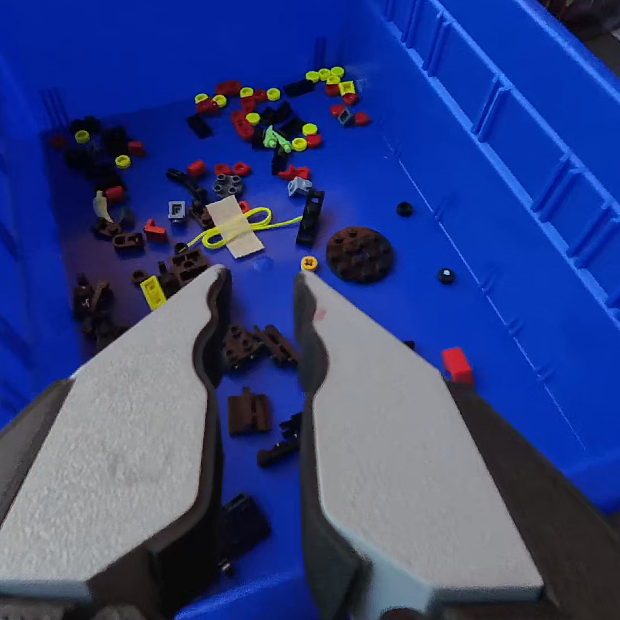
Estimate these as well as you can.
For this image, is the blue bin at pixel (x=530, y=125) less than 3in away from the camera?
No.
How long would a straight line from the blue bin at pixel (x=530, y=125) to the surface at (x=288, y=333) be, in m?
0.124m.
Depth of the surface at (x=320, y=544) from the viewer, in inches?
2.8in.
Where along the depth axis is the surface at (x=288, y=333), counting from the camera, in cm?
24.1cm.
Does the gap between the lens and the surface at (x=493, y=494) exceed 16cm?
No.
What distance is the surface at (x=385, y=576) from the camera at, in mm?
66mm.
